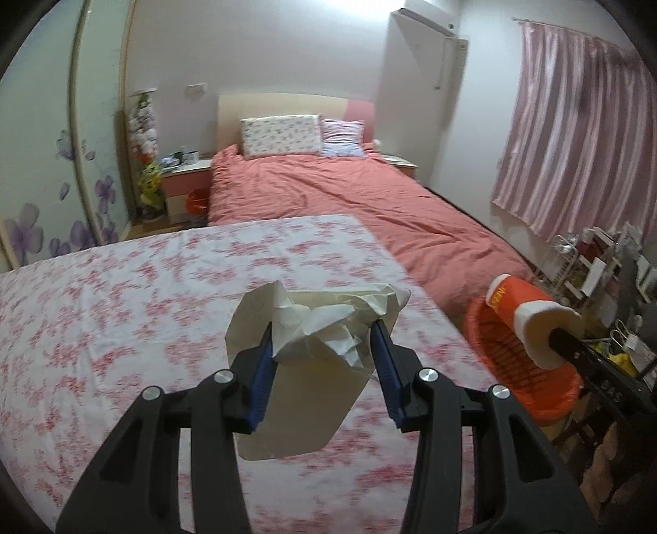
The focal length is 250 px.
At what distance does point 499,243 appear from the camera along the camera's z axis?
1.125 meters

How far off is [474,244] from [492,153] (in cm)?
183.9

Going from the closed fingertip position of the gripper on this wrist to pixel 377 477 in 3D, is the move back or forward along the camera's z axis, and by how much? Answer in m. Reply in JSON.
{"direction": "forward", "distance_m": 0.031}

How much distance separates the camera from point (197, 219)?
1660 millimetres

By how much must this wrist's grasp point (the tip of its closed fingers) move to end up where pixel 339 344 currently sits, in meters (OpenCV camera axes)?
(0.005, -0.005, -0.034)

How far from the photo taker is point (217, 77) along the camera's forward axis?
58.64 inches

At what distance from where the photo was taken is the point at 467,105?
7.034ft

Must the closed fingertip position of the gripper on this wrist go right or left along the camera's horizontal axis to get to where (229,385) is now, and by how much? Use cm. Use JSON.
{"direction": "left", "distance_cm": 3.0}

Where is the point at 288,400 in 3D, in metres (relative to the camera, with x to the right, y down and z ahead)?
(-0.019, 0.064, 0.111)

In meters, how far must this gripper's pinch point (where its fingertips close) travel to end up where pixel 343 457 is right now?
0.140

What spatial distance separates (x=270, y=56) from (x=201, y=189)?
50.66 inches

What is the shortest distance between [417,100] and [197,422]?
121.82 inches

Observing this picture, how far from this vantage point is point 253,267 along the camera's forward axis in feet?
1.209

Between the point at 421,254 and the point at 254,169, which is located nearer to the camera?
the point at 421,254

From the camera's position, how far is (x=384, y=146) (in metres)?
2.484

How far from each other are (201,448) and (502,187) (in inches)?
111.17

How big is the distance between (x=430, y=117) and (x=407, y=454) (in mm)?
3186

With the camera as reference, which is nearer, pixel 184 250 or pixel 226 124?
pixel 184 250

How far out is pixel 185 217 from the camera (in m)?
1.782

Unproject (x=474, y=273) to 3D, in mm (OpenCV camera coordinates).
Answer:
(581, 18, 871)

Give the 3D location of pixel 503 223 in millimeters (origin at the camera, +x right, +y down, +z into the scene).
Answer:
(1868, -481, 2164)

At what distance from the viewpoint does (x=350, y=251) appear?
43.6 cm

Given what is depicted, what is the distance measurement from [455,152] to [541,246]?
150.5cm

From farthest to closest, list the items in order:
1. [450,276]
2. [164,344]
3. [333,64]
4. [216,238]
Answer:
[333,64] → [450,276] → [216,238] → [164,344]

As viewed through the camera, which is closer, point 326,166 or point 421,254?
point 421,254

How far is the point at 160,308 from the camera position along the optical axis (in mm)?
277

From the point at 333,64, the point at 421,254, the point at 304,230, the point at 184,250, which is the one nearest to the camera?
the point at 184,250
